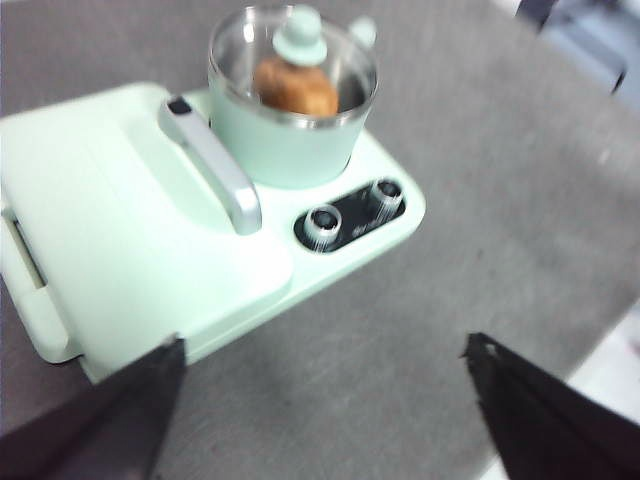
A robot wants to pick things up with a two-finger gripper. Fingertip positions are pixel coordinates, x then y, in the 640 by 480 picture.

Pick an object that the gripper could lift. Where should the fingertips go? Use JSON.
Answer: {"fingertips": [[158, 159], [247, 165]]}

